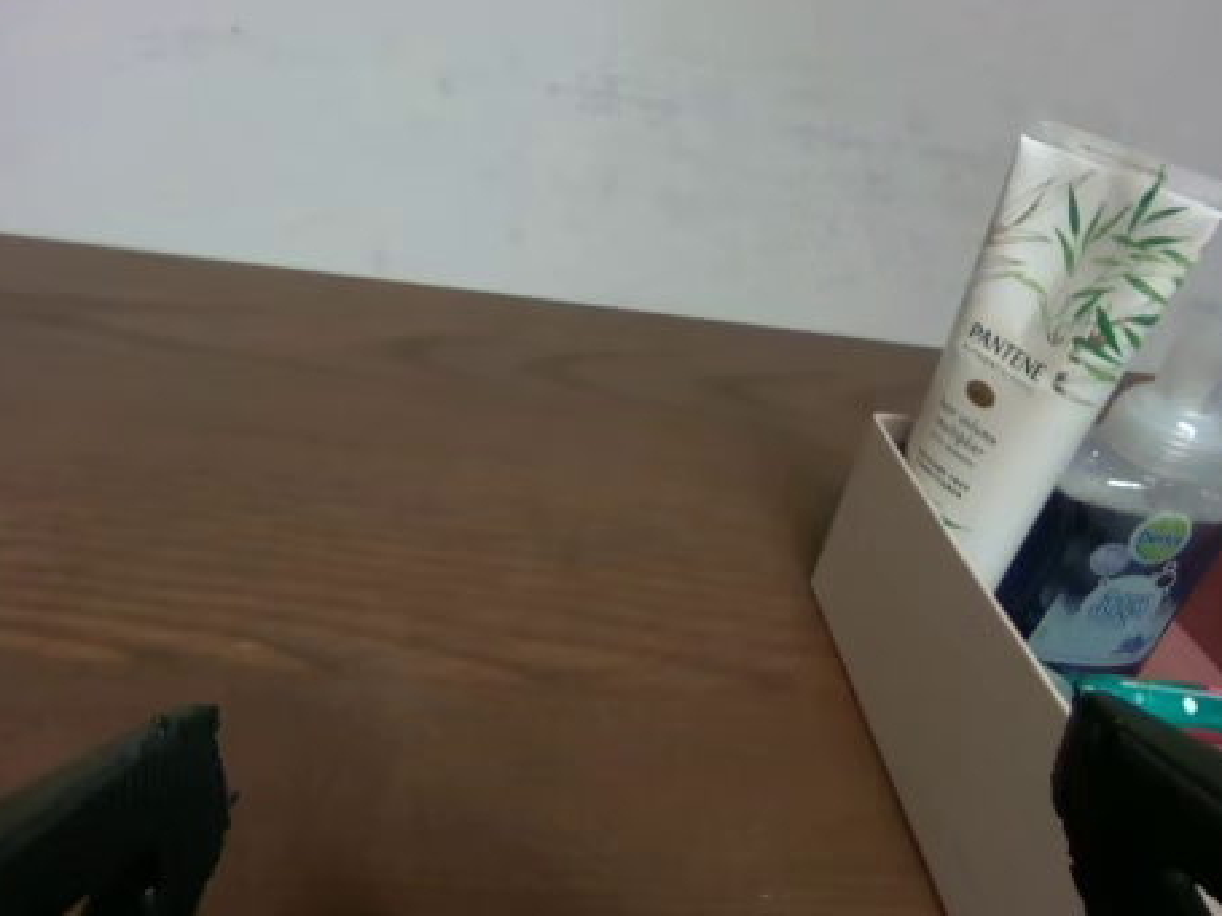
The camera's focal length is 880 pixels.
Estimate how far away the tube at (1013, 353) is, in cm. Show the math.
Actual size ≈ 12.8 cm
Opposite edges: (926, 493), (1138, 153)
Apparent size = √((1138 - 926)² + (493 - 153)²) = 401 px
Depth = focal length × actual size / apparent size = 880 × 12.8 / 401 = 28.1 cm
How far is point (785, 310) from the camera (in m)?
0.642
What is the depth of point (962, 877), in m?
0.261
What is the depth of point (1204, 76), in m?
0.575
